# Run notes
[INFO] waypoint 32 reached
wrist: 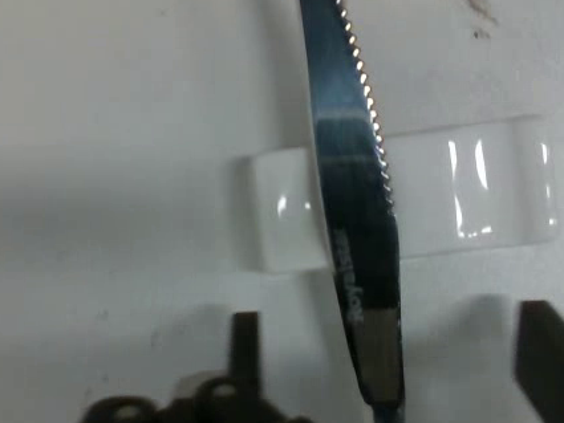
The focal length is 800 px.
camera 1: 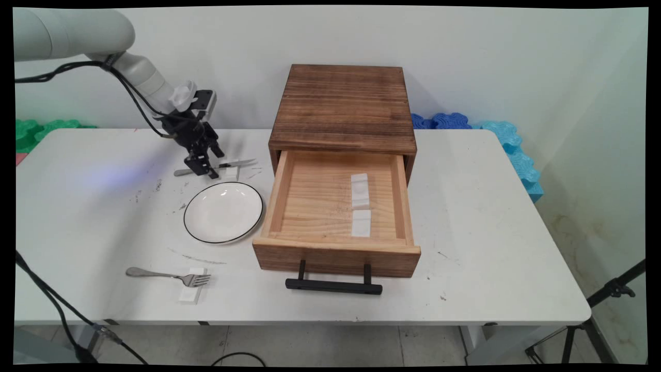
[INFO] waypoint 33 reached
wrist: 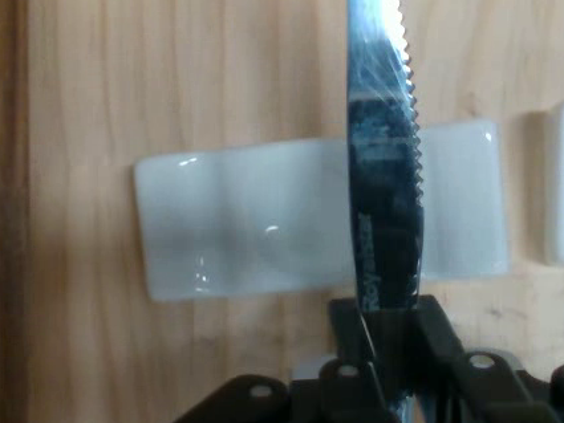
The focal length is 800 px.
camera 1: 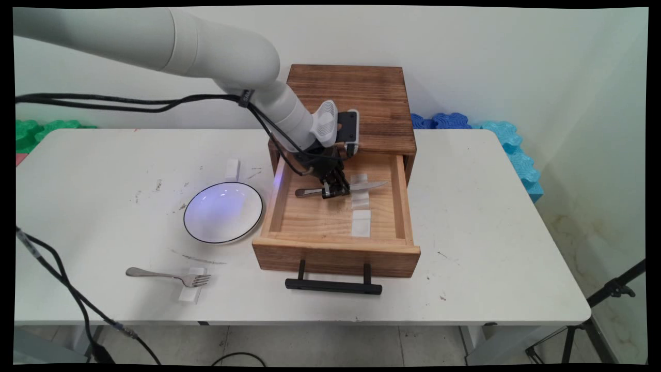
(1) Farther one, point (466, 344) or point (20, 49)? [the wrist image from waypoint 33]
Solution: Point (466, 344).
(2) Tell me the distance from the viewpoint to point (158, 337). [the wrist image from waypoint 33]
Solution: About 24.3 centimetres.
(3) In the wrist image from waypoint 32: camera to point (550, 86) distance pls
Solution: About 21.4 centimetres.
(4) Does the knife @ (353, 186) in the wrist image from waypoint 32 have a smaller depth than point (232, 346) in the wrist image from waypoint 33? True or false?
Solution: True.
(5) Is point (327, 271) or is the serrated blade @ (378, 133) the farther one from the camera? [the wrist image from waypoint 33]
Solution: Point (327, 271).
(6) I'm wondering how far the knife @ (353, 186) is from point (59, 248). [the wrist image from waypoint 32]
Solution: About 8.4 centimetres.
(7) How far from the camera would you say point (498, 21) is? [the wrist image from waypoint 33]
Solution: About 23.9 centimetres.
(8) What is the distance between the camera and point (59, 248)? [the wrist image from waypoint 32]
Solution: About 21.9 centimetres.
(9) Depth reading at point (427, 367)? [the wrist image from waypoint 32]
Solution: About 21.4 centimetres.
